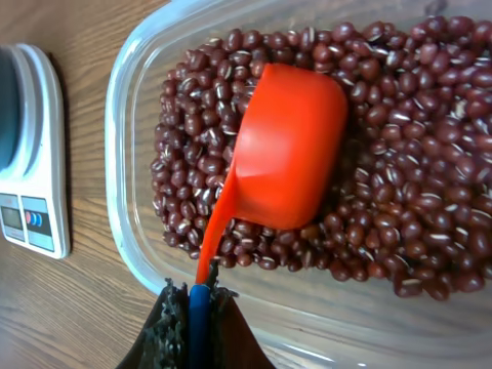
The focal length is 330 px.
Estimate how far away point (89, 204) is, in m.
0.309
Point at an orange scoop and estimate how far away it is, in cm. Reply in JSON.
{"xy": [294, 118], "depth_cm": 10.2}
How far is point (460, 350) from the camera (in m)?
0.131
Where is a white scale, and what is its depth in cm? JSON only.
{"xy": [30, 183], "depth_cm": 34.0}
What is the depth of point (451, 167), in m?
0.100
